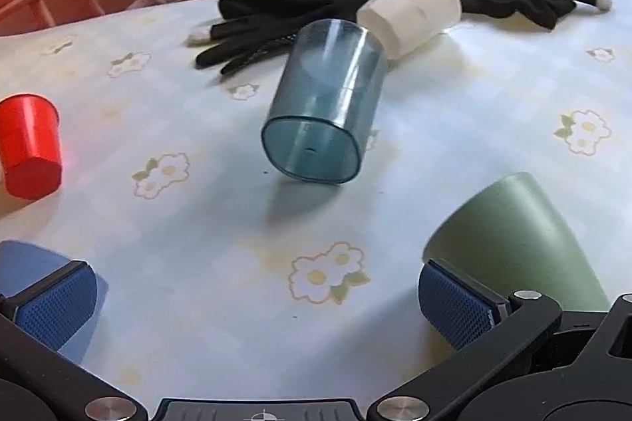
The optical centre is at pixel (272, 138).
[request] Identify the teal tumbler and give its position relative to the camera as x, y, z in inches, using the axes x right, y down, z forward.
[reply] (1.3, -0.4, 11.3)
